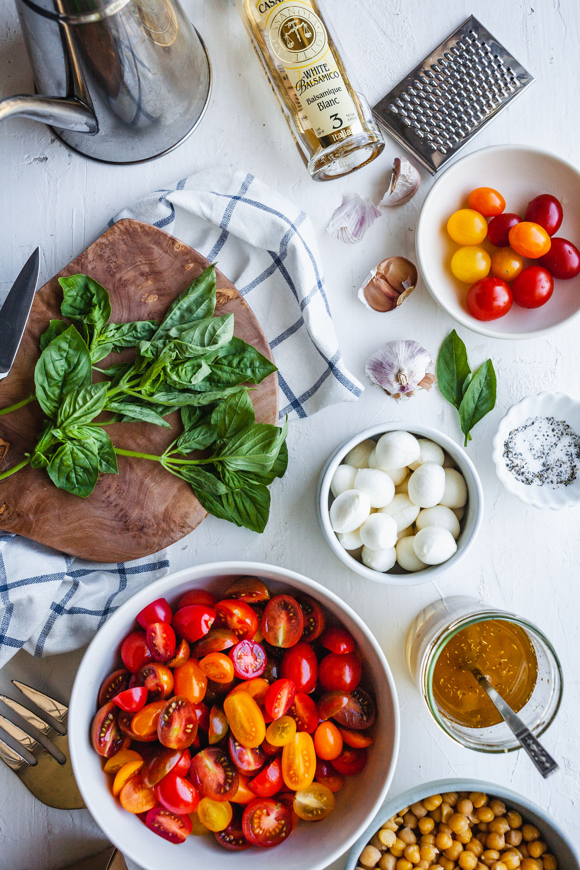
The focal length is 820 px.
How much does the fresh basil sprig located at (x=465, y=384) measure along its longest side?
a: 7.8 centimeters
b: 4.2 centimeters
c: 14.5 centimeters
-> a: 7.8 centimeters
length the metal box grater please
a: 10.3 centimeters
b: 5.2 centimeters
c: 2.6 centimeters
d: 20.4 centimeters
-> a: 10.3 centimeters
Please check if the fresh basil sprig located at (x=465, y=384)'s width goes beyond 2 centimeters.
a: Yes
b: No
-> a: Yes
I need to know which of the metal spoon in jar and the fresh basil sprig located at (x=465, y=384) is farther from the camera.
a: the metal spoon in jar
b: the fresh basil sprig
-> b: the fresh basil sprig
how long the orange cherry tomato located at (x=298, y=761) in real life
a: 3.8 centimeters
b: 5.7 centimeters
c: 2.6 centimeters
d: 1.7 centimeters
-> a: 3.8 centimeters
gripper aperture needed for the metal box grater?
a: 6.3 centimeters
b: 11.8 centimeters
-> a: 6.3 centimeters
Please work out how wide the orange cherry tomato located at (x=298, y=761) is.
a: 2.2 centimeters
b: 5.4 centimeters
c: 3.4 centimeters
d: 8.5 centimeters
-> a: 2.2 centimeters
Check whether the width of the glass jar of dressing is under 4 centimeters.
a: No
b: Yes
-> a: No
